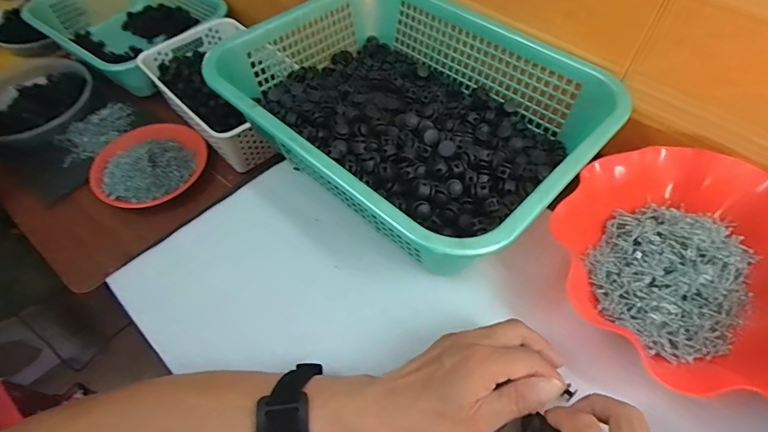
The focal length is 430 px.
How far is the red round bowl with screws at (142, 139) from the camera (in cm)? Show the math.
Edges: (93, 193), (203, 138)
Real size ~ 22.7 cm
Size in pixels = sqrt((203 - 93)**2 + (193 - 138)**2) = 123 px
Depth = focal length * real size / size in pixels = 430 * 22.7 / 123 = 79.4 cm
